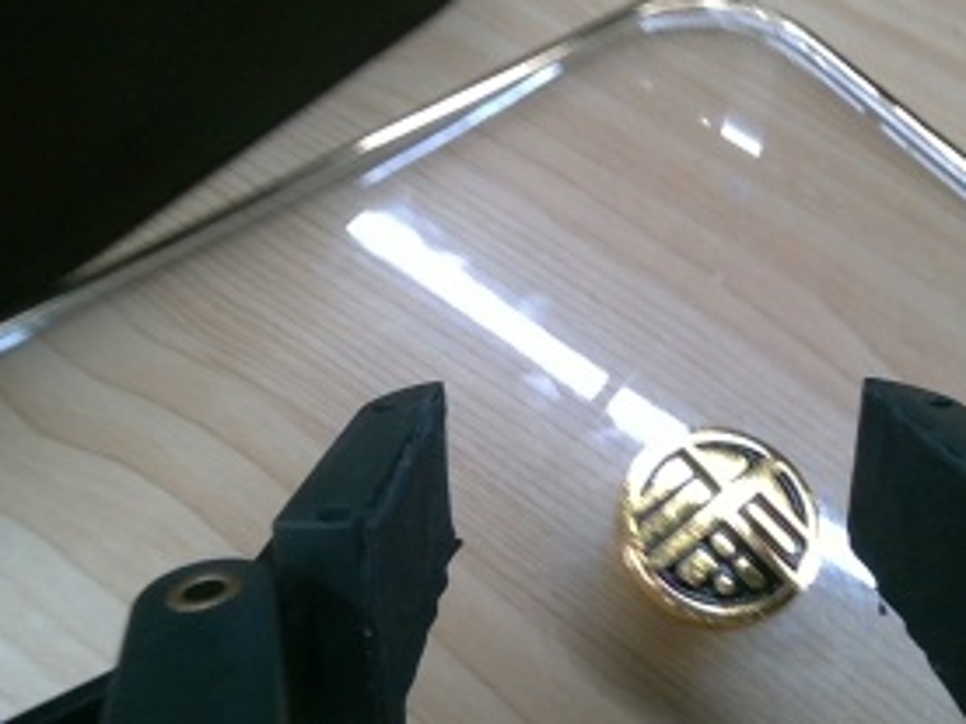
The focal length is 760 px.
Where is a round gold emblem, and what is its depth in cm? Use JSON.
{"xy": [719, 519], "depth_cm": 14.8}
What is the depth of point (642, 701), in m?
0.14
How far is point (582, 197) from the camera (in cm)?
18.8
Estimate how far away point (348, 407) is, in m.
0.16
